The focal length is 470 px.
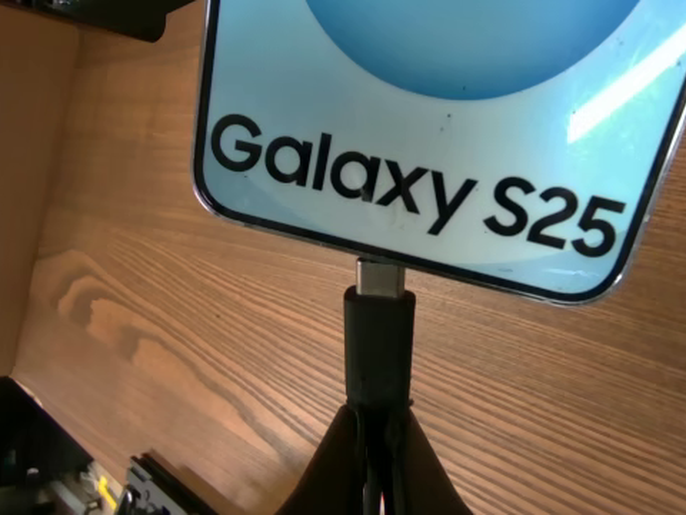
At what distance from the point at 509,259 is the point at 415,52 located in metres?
0.033

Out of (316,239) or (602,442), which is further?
(602,442)

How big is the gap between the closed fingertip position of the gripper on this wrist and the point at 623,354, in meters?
0.235

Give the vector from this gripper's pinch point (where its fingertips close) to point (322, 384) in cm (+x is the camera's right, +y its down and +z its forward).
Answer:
(-2.4, 7.4, 30.5)

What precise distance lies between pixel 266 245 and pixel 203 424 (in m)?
0.198

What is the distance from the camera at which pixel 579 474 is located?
273 mm

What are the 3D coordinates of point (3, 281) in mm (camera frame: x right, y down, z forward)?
(-527, 37, 758)

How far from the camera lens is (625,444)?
25.9cm

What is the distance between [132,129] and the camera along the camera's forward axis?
63.6 centimetres

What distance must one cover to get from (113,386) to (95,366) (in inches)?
2.07

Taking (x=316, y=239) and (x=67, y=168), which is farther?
(x=67, y=168)

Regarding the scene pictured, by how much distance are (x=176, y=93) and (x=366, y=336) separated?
0.580 metres

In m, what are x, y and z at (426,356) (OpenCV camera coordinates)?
(0.063, 0.074, 0.343)

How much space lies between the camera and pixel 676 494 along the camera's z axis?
9.53 inches

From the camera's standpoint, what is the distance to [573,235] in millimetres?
64

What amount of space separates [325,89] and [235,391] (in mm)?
437

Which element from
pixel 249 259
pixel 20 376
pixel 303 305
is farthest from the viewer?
pixel 20 376

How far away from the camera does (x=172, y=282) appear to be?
54.5 cm

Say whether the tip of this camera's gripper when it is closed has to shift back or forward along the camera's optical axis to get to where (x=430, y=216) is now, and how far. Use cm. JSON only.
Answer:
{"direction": "back", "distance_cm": 2.5}

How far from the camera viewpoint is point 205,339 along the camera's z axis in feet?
1.637

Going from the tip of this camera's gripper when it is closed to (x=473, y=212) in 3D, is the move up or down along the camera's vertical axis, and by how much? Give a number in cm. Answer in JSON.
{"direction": "up", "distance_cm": 4.1}

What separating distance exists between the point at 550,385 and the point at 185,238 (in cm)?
41.4

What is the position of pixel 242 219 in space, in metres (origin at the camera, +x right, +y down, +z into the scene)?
(-0.016, -0.006, 0.077)

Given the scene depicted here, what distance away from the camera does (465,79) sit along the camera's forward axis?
0.210ft

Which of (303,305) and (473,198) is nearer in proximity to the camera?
(473,198)

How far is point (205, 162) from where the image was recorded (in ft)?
0.249

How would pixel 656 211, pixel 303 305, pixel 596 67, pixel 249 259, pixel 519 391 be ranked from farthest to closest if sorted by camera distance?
pixel 249 259 → pixel 303 305 → pixel 519 391 → pixel 656 211 → pixel 596 67
